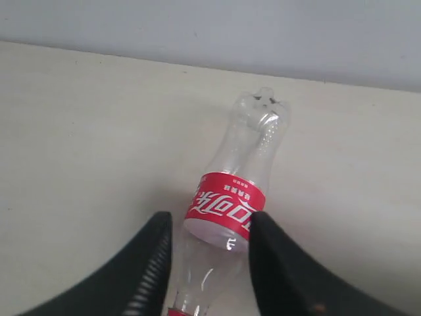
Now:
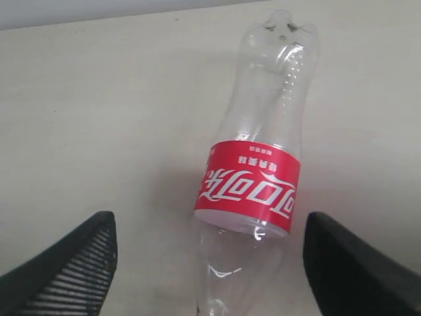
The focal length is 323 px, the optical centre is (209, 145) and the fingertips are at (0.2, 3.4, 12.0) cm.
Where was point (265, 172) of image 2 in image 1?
[241, 199]
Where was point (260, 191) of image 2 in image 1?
[236, 211]
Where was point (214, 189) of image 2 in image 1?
[203, 205]
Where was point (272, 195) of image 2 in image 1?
[244, 216]
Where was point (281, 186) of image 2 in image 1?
[251, 211]
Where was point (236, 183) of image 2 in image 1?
[220, 203]
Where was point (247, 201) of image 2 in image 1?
[227, 217]
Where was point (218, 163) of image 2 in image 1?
[208, 187]
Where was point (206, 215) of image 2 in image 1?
[194, 224]
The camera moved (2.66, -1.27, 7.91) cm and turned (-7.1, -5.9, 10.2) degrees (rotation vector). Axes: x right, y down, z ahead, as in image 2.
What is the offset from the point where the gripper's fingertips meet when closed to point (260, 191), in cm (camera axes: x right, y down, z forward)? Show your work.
Match in image 1: (236, 211)
Lens distortion: small
Without the rotation = (236, 211) rotated by (7.1, 5.9, -10.2) degrees = (277, 162)
Shift in y = 162 - 191 = -29 px
Pixels from centre = 162 - 145 = 17 px
Depth = (focal length × move down - pixels from centre × move ahead) / shift = (323 × (-1.27) - 17 × 7.91) / (-29) = (-410.21 - 134.47) / (-29) = -544.68 / (-29) = 18.8 cm
Right of the camera = (x - centre x) × depth / focal length = (260 - 209) × 18.8 / 323 = 3.0 cm
Down from the camera = (y - centre y) × depth / focal length = (191 - 145) × 18.8 / 323 = 2.7 cm
From the fingertips = (right, down, depth) - fingertips = (3.0, 2.7, 18.8) - (0.2, 3.4, 12.0) = (2.8, -0.7, 6.8) cm
Between the fingers? no
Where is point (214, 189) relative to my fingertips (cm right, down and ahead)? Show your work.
Match in image 1: (203, 205)
Lens distortion: small
Without the rotation = (203, 205) rotated by (7.1, 5.9, -10.2) degrees = (243, 162)
Shift in x = 243 - 214 = 29 px
Pixels from centre = 243 - 209 = 34 px
Depth = (focal length × move right - pixels from centre × move ahead) / shift = (323 × 2.66 - 34 × 7.91) / 29 = (859.18 - 268.94) / 29 = 590.24 / 29 = 20.4 cm
Right of the camera = (x - centre x) × depth / focal length = (214 - 209) × 20.4 / 323 = 0.3 cm
Down from the camera = (y - centre y) × depth / focal length = (189 - 145) × 20.4 / 323 = 2.8 cm
From the fingertips = (right, down, depth) - fingertips = (0.3, 2.8, 20.4) - (0.2, 3.4, 12.0) = (0.1, -0.6, 8.4) cm
Between the fingers? no
